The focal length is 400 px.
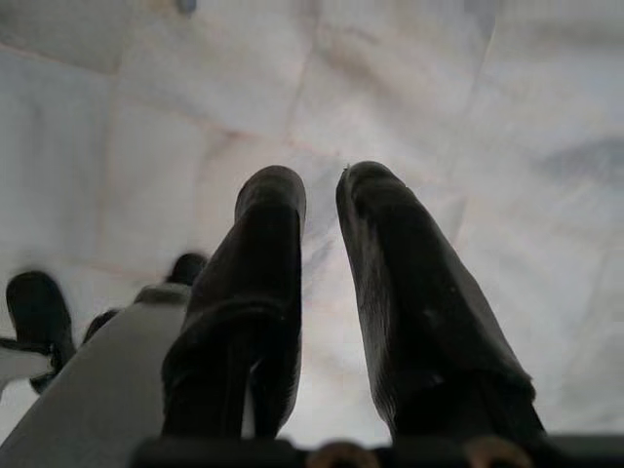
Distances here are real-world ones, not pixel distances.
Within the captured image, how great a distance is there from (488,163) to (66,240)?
0.70 metres

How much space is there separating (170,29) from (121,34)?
2.93 inches

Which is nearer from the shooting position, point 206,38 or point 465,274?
point 465,274

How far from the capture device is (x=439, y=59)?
66.1 centimetres

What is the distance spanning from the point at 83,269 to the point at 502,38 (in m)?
0.79

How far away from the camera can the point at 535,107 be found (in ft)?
2.24

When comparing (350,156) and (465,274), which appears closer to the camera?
(465,274)

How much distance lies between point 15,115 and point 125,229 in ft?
0.78

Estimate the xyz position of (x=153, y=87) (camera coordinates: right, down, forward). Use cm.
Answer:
(-24.8, -21.7, 61.6)

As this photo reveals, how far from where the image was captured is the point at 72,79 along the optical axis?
0.61 m

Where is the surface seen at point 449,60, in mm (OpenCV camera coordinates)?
(233, -278, 663)

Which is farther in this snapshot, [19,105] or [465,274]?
[19,105]

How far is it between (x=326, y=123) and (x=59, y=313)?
50.9 cm

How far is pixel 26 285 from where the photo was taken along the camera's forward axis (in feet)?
1.94

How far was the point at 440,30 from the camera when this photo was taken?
2.167 ft

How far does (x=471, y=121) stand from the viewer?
2.194 ft

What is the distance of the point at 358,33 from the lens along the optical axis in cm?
64.8

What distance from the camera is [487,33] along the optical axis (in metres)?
0.67

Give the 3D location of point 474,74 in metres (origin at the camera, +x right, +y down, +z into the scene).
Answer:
(0.276, -0.257, 0.668)

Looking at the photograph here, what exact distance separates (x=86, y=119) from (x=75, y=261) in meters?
0.22

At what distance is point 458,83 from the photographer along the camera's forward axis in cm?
66.5
